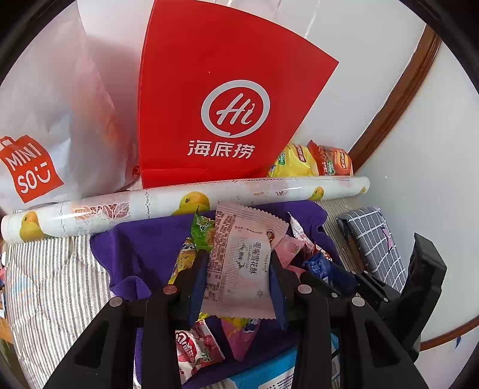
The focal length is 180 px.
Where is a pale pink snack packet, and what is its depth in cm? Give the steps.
Position in the image: (242, 260)
Edge pixels: (210, 257), (269, 267)
Size in the image = √((269 - 210)² + (267 - 257)²) = 60 px
Physical size ≈ 3.6 cm
Depth = focal length · physical size / size in the image = 180 · 3.6 / 60 = 10.8 cm
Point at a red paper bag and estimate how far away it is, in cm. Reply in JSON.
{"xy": [221, 102], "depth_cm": 18.1}
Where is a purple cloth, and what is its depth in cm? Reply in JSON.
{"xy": [144, 248], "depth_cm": 21.3}
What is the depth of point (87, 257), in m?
0.18
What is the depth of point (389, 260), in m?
0.36
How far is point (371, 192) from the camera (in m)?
0.58
